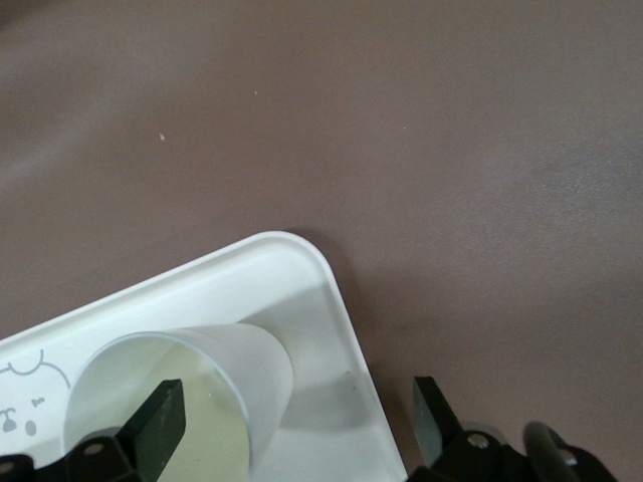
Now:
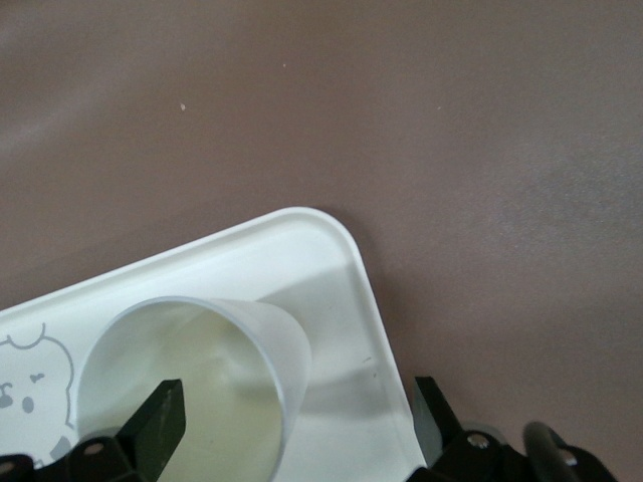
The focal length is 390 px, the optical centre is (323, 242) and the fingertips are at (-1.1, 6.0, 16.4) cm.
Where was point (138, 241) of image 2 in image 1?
[126, 268]
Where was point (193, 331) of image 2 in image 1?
[179, 354]
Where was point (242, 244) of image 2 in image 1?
[221, 269]
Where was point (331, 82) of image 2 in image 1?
[300, 107]
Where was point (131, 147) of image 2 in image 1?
[115, 177]
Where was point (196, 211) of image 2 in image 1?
[178, 238]
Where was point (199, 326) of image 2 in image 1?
[184, 349]
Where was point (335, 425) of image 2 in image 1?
[316, 435]
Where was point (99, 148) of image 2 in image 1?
[86, 179]
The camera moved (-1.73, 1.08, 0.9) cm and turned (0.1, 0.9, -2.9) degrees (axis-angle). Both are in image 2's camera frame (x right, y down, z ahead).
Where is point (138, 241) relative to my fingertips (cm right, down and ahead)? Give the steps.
In image 1: (126, 268)
Lens distortion: small
Without the rotation = (126, 268) rotated by (-0.1, -0.9, 2.9) degrees = (117, 259)
Disparity in x = 117 - 138 = -21 px
Pixels from centre = 117 - 323 = -206 px
Depth = (focal length * move right - pixels from centre * move ahead) / disparity = (390 * (-1.73) - (-206) * 0.9) / (-21) = (-674.7 - (-185.4)) / (-21) = -489.3 / (-21) = 23.3 cm
Right of the camera ~ -11.2 cm
Down from the camera ~ -0.1 cm
Offset = (right, down, depth) - fingertips = (-11.2, -0.1, 23.3) - (-1.1, 6.0, 16.4) = (-10.1, -6.1, 6.9) cm
Between the fingers? no
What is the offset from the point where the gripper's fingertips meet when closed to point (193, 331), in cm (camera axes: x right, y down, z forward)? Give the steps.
In image 1: (179, 354)
Lens distortion: small
Without the rotation = (179, 354) rotated by (-0.1, -0.9, 2.9) degrees = (166, 348)
Disparity in x = 166 - 193 = -27 px
Pixels from centre = 166 - 323 = -157 px
Depth = (focal length * move right - pixels from centre * move ahead) / disparity = (390 * (-1.73) - (-157) * 0.9) / (-27) = (-674.7 - (-141.3)) / (-27) = -533.4 / (-27) = 19.8 cm
Right of the camera = (x - centre x) * depth / focal length = (193 - 323) * 19.8 / 390 = -6.6 cm
Down from the camera = (y - centre y) * depth / focal length = (331 - 242) * 19.8 / 390 = 4.5 cm
Offset = (right, down, depth) - fingertips = (-6.6, 4.5, 19.8) - (-1.1, 6.0, 16.4) = (-5.5, -1.5, 3.4) cm
Between the fingers? no
